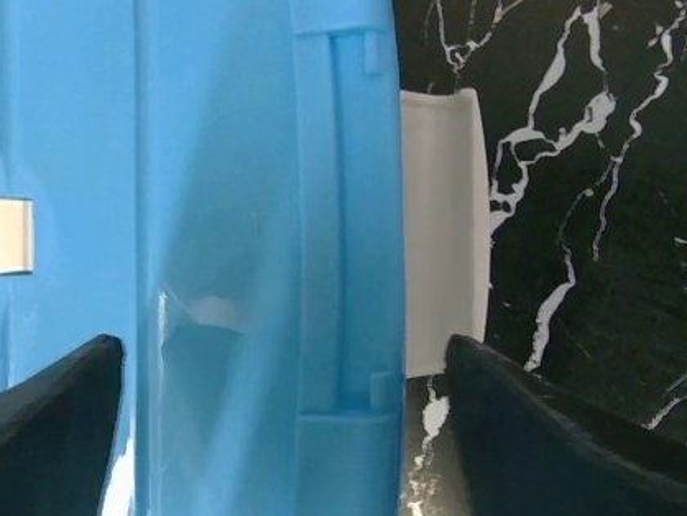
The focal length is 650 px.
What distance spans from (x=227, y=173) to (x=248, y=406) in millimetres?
58

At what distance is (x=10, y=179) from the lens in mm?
171

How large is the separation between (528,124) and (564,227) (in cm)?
5.3

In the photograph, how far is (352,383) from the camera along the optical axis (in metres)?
0.148

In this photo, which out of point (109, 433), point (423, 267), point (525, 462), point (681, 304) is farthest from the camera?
point (681, 304)

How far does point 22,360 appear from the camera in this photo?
16.8 cm

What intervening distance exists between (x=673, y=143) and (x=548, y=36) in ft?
0.252

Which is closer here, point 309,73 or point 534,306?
point 309,73

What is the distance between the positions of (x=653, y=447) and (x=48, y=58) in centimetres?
16.6

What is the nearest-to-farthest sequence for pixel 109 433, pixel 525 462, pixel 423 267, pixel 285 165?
pixel 525 462 < pixel 109 433 < pixel 285 165 < pixel 423 267

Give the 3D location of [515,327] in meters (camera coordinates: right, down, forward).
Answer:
(0.083, 0.034, 0.319)

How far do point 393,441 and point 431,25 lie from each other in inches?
9.63

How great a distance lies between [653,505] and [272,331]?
0.327 feet

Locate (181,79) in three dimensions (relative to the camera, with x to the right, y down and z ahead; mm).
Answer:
(-41, -45, 162)

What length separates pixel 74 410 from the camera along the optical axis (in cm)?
11.2

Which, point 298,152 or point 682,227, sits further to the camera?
point 682,227

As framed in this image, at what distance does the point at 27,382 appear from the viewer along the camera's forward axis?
0.108 metres

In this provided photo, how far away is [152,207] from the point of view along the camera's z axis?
0.534 ft

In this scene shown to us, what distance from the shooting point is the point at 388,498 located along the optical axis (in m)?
0.149

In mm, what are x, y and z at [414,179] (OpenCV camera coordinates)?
(19, -21, 179)

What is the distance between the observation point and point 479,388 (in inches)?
4.95

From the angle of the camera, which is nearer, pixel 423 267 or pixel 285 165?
pixel 285 165

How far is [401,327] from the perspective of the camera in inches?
5.90
